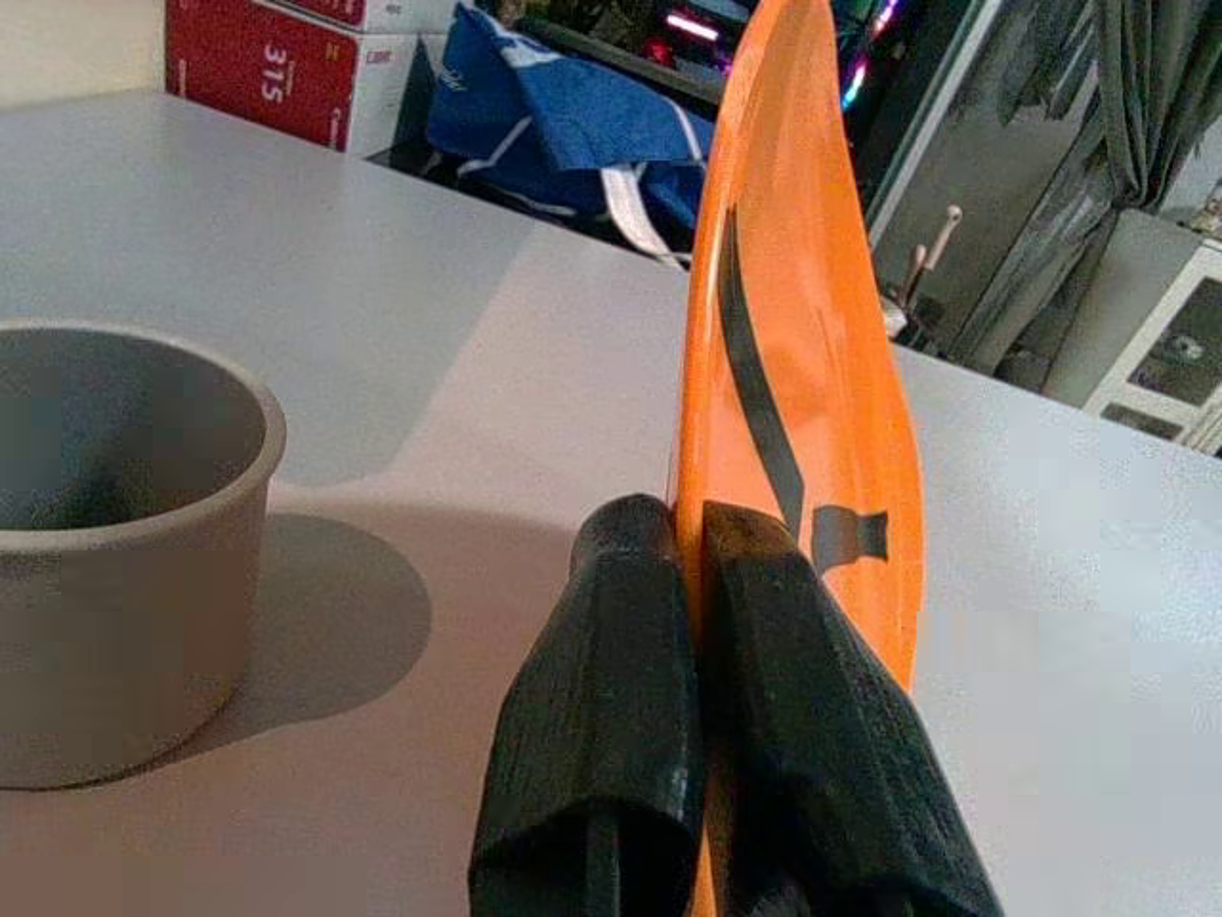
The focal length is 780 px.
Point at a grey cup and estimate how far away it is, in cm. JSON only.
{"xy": [113, 537], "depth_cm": 14.1}
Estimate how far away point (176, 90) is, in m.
0.647
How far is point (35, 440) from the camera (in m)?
0.188
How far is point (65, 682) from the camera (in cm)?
15.6
